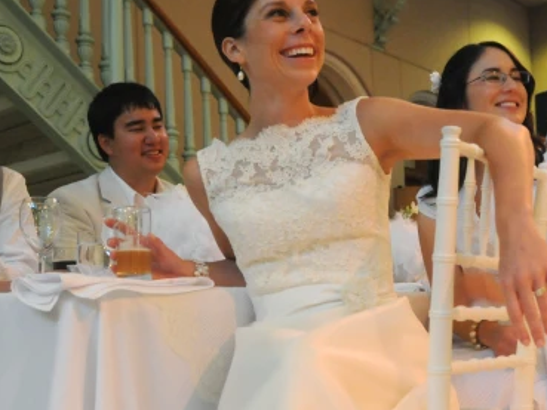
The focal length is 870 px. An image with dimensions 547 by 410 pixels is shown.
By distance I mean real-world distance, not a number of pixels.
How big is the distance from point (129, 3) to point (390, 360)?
348cm

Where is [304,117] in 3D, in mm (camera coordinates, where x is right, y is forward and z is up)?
(64, 1784, 176)

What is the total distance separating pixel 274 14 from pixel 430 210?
57 centimetres

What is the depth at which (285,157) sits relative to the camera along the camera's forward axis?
65.7 inches

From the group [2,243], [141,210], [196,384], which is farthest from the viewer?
[2,243]

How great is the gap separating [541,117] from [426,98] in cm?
431

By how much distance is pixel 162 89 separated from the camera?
5.93 m

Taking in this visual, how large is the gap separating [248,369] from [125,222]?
44 cm

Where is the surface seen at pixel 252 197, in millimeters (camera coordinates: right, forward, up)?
(-38, 1657, 13)

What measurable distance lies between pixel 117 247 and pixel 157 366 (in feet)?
0.96

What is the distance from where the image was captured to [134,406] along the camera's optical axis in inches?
53.9

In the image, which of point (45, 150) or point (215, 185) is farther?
point (45, 150)

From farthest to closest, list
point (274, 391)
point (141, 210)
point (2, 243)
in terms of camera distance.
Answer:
point (2, 243) → point (141, 210) → point (274, 391)

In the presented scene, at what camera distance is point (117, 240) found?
5.35 feet

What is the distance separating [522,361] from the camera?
1.49 metres

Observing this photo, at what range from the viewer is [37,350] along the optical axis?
144cm

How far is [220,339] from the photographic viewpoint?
150 cm

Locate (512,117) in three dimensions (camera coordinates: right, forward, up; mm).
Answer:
(614, 2218, 227)

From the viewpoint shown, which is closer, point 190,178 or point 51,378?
point 51,378

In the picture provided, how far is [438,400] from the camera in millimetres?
1322

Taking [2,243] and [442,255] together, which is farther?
[2,243]

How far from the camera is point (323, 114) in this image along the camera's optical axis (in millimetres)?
1791

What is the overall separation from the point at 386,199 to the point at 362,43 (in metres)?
5.76
